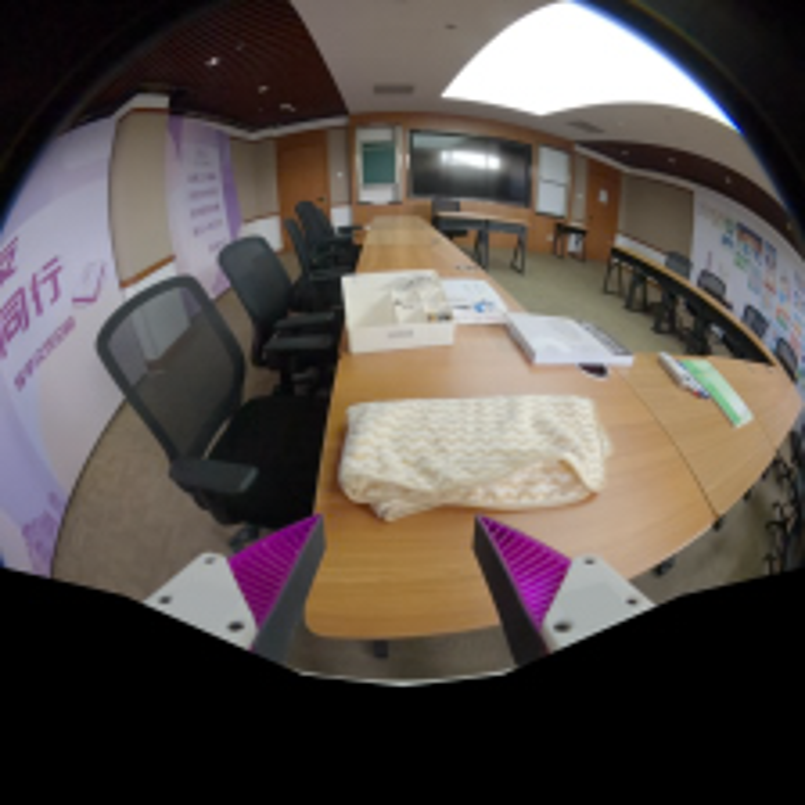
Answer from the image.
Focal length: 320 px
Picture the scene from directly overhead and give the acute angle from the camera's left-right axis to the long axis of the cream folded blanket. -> 2 deg
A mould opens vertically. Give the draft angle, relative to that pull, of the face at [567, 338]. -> 89 deg
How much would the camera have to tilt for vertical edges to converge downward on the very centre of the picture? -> 51 deg
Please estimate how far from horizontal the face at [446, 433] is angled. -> 1 deg
